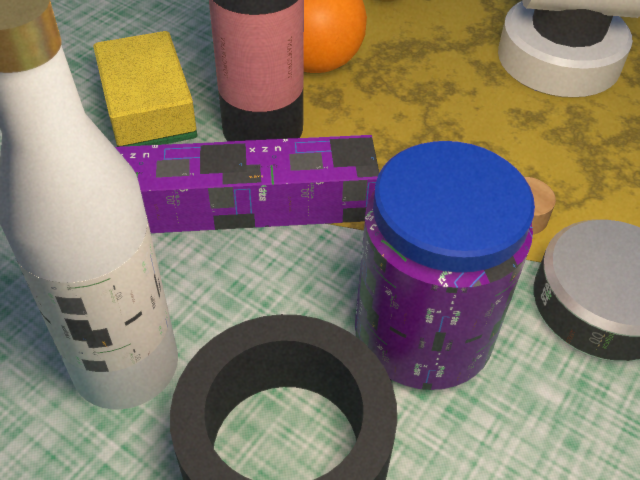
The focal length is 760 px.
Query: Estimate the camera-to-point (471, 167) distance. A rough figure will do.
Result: approximately 367 mm
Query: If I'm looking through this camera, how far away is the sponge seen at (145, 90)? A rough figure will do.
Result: approximately 532 mm
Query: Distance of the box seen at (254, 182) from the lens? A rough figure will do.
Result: approximately 468 mm
